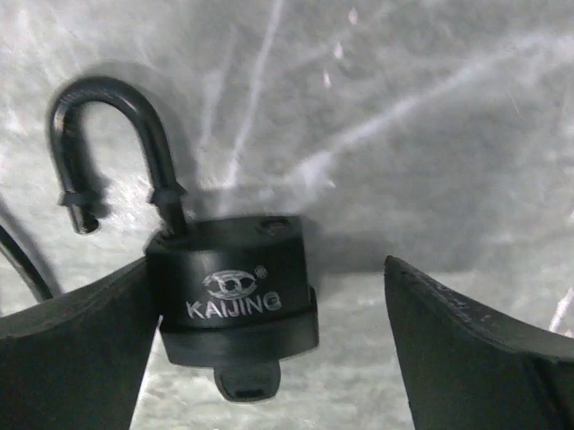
For this image, determine the depth of the surface at column 360, row 27. Give it in centimetres.
=> 11.6 cm
In three-dimensional space, how far apart are the surface at column 360, row 27 and the surface at column 9, row 245 in centimetres?
=> 14.5 cm
is the surface at column 9, row 245 nearer to camera compared to the surface at column 343, row 76
=> no
Which sits further from the lens, the surface at column 152, row 406 or the surface at column 262, row 166?
=> the surface at column 152, row 406
How far away from the viewer does the surface at column 233, row 319 sit in centimetres?
=> 12.8 cm
